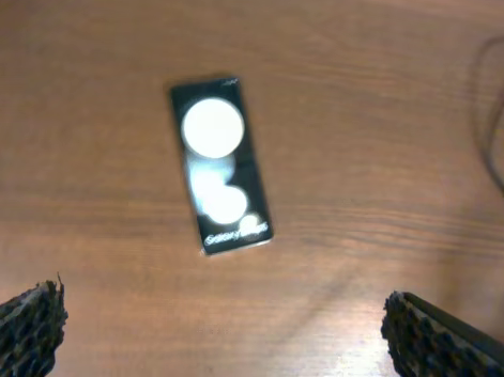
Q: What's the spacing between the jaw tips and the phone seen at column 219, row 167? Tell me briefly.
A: Estimated at 24.5 centimetres.
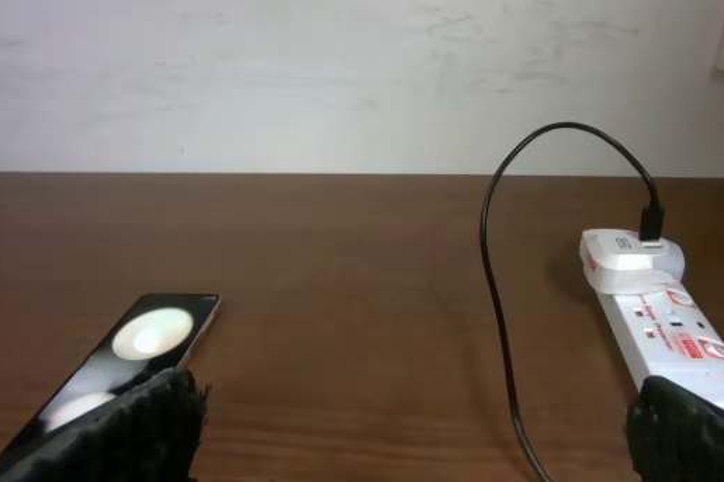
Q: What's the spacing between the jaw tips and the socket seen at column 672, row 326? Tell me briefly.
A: Estimated at 28.9 centimetres.
